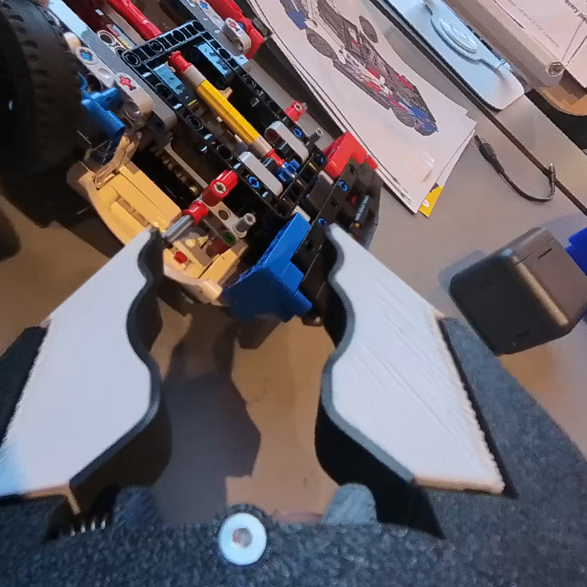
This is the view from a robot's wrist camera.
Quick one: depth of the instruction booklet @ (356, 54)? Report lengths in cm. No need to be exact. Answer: about 37 cm
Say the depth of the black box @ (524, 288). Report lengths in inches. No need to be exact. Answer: about 10 in
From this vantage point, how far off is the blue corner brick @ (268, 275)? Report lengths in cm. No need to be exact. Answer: about 15 cm
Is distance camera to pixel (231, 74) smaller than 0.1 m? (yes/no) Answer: no
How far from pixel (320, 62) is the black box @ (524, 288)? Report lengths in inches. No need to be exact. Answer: about 9 in
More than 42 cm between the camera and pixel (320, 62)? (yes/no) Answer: no
